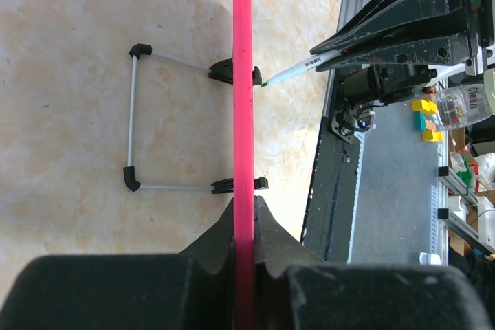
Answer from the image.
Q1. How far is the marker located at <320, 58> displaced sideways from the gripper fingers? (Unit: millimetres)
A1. 68 millimetres right

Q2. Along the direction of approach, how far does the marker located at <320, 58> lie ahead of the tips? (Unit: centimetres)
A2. 17.2 centimetres

